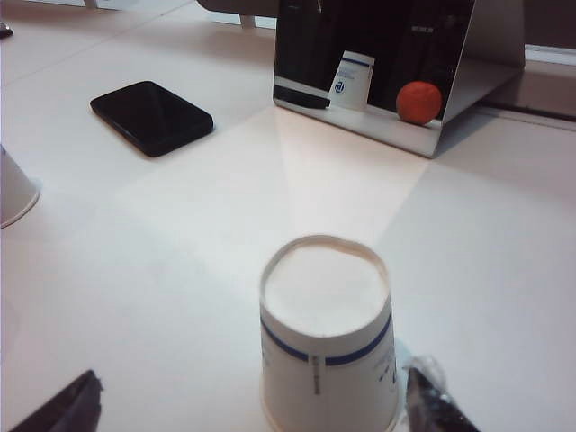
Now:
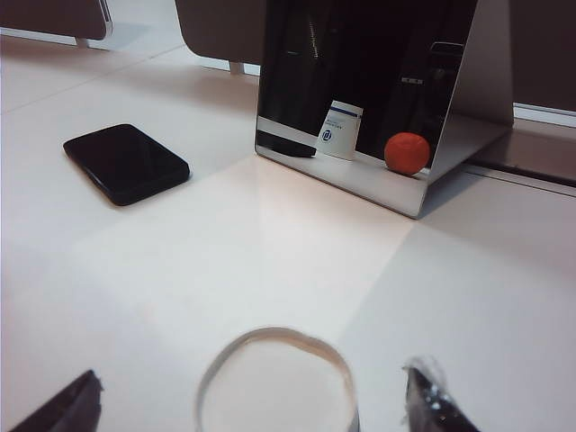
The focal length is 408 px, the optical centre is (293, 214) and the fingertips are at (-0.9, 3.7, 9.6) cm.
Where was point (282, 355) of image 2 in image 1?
[325, 255]
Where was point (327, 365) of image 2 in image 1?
[364, 263]
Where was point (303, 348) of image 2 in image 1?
[342, 251]
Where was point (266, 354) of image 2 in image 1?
[312, 256]
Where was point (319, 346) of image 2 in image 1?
[356, 248]
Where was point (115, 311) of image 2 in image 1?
[162, 248]
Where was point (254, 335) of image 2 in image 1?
[300, 242]
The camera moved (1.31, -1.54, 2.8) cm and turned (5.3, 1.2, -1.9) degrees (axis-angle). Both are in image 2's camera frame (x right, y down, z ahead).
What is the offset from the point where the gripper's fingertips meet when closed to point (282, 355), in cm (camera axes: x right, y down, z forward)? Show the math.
Match in image 1: (325, 255)
Lens distortion: small
Corrected for the turn = (325, 255) rotated by (-5.3, -1.2, 1.9) degrees = (315, 294)
Disparity in y = 294 - 355 = -61 px
Pixels from centre = 294 - 214 = 80 px
Depth = (focal length · move down - pixels from centre · move ahead) / disparity = (408 · (-1.54) - 80 · 2.8) / (-61) = (-628.32 - 224) / (-61) = -852.32 / (-61) = 14.0 cm
Right of the camera = (x - centre x) · depth / focal length = (282 - 293) · 14.0 / 408 = -0.4 cm
Down from the camera = (y - centre y) · depth / focal length = (355 - 214) · 14.0 / 408 = 4.8 cm
Offset = (right, down, depth) - fingertips = (-0.4, 4.8, 14.0) - (-0.9, 3.7, 9.6) = (0.5, 1.1, 4.4) cm
Would closing now pinch that exact spot? no
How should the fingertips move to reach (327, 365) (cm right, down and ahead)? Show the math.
Match in image 1: (364, 263)
Lens distortion: small
Corrected for the turn = (364, 263) rotated by (-5.3, -1.2, 1.9) degrees = (354, 304)
Disparity in y = 304 - 365 = -61 px
Pixels from centre = 304 - 214 = 90 px
Depth = (focal length · move down - pixels from centre · move ahead) / disparity = (408 · (-1.54) - 90 · 2.8) / (-61) = (-628.32 - 252) / (-61) = -880.32 / (-61) = 14.4 cm
Right of the camera = (x - centre x) · depth / focal length = (327 - 293) · 14.4 / 408 = 1.2 cm
Down from the camera = (y - centre y) · depth / focal length = (365 - 214) · 14.4 / 408 = 5.3 cm
Offset = (right, down, depth) - fingertips = (1.2, 5.3, 14.4) - (-0.9, 3.7, 9.6) = (2.1, 1.6, 4.8) cm
Would closing now pinch that exact spot? no
